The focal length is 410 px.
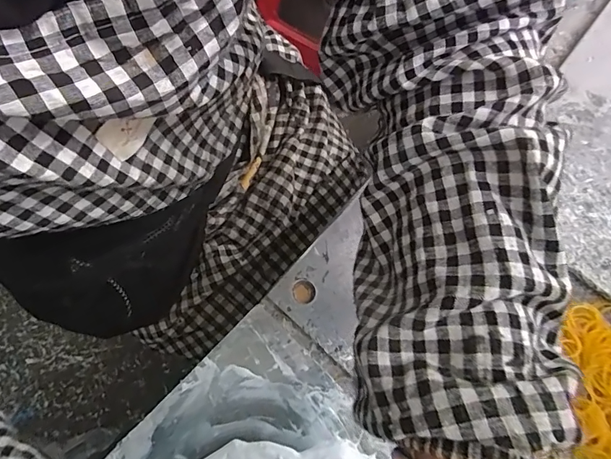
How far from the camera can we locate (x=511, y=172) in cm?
19.2

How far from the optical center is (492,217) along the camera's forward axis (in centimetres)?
18.4

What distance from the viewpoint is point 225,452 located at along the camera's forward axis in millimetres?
335

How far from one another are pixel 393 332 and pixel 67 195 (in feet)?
0.697

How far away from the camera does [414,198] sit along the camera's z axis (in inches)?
8.47

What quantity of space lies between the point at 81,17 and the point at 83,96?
3.4 centimetres

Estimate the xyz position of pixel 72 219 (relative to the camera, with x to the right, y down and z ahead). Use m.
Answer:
(-0.160, -0.007, 0.269)

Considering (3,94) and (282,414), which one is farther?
(282,414)

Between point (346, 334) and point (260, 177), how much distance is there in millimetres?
195

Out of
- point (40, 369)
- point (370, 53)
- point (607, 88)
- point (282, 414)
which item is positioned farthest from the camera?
point (40, 369)

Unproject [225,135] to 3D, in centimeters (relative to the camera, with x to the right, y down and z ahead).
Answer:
(-7.2, -8.6, 35.8)

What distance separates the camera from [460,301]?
175mm

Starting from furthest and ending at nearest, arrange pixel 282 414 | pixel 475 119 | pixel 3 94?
pixel 282 414
pixel 475 119
pixel 3 94

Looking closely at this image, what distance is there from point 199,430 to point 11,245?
24.7cm

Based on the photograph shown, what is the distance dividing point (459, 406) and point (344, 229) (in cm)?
24.0

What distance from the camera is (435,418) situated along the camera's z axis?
0.527 ft

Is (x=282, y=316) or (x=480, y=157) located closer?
(x=480, y=157)

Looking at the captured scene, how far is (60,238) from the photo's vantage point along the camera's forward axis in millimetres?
368

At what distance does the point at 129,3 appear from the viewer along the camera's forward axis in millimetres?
163

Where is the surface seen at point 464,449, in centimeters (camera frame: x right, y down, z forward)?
(5.8, 8.0, 16.3)

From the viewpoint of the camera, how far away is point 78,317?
1.335 ft

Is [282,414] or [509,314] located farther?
[282,414]

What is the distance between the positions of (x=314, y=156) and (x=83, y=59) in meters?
0.318
